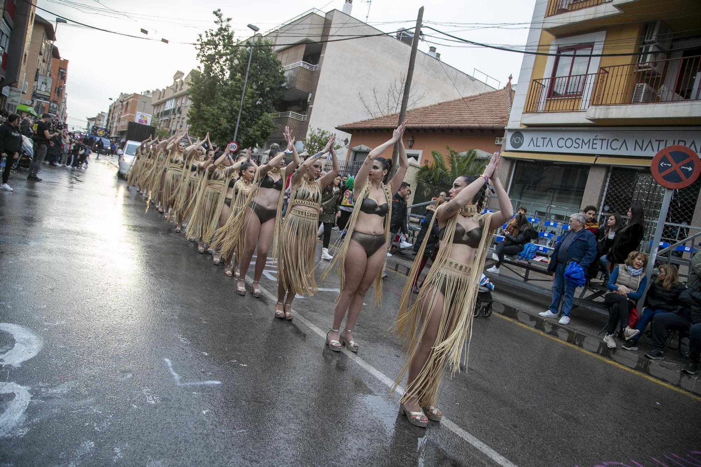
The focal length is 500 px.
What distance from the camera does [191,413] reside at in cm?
301

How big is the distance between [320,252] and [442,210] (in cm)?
773

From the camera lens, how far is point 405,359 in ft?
14.1

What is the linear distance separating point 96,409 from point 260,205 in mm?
3682

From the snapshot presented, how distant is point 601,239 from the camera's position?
941 cm

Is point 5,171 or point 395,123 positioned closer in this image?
point 5,171

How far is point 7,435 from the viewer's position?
2439mm

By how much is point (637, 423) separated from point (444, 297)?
2334 millimetres

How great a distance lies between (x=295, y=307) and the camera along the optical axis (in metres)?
6.23

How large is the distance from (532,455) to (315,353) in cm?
198

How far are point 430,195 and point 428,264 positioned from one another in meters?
5.16

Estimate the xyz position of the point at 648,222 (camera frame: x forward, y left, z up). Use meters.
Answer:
(11.55, -6.85, 0.25)

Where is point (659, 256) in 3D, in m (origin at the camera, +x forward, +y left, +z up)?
(8.24, -5.07, -0.37)

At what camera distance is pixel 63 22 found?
20.7m

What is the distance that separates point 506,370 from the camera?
5234 mm

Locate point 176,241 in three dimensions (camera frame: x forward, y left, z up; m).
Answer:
(9.43, 3.27, -0.14)

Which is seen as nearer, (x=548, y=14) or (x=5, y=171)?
(x=5, y=171)

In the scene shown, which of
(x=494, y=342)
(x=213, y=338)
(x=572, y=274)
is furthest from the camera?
(x=572, y=274)

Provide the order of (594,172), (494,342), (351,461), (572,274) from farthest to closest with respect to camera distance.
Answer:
(594,172), (572,274), (494,342), (351,461)

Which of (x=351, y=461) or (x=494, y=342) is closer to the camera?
(x=351, y=461)

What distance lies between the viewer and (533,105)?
51.3 feet

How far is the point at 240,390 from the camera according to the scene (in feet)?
11.3

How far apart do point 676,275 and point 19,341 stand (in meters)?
7.71
